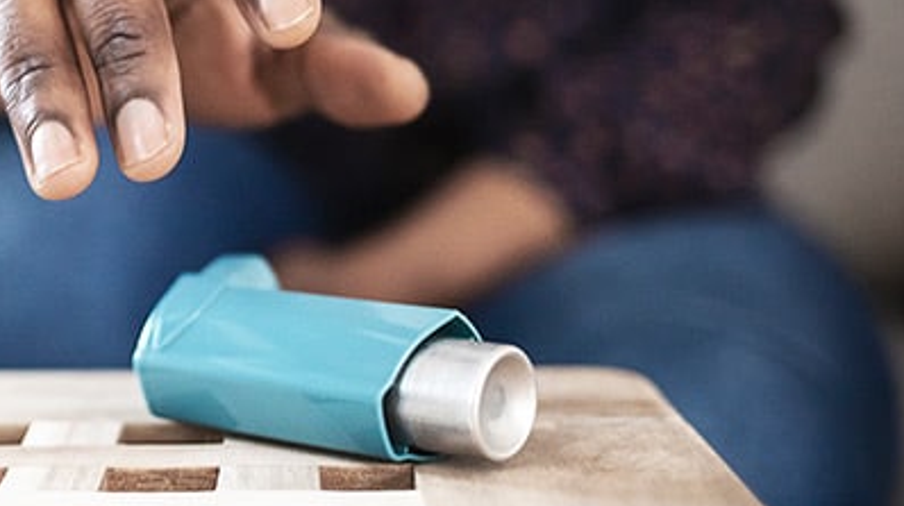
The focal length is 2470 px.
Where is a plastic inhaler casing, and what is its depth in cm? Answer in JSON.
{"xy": [330, 368], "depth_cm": 46.6}
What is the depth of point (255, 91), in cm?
59.0
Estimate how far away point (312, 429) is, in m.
0.47
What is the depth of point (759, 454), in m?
0.60
